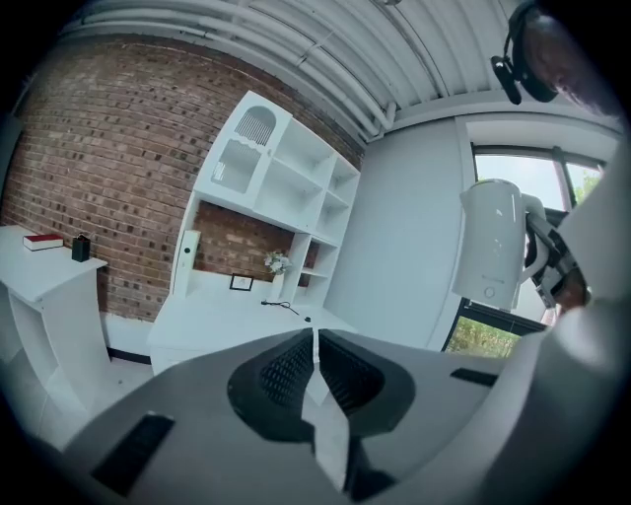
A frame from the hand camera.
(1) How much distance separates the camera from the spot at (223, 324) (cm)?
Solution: Maybe 54.0 centimetres.
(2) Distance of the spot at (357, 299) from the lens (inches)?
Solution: The depth is 48.9 inches.
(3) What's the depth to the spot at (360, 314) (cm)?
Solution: Maybe 117.3 centimetres.
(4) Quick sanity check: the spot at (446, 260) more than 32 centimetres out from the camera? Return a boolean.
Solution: true
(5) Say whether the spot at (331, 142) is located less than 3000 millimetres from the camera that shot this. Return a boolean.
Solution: true
